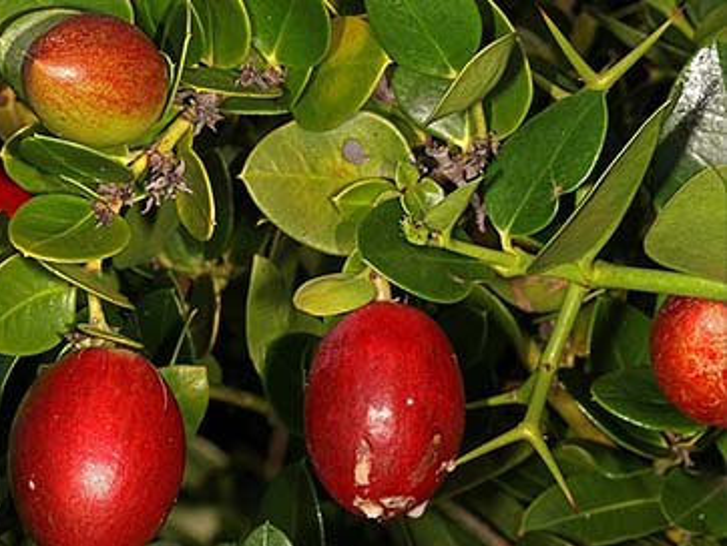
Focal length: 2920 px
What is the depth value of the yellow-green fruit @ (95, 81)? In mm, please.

Estimated at 530mm.

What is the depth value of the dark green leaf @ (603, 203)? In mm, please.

Estimated at 529mm.

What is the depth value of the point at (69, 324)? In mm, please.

Estimated at 575mm.

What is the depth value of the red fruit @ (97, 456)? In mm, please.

Estimated at 546mm.

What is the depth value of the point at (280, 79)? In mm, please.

Estimated at 582mm.

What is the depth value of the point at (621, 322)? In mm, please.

Estimated at 635mm.

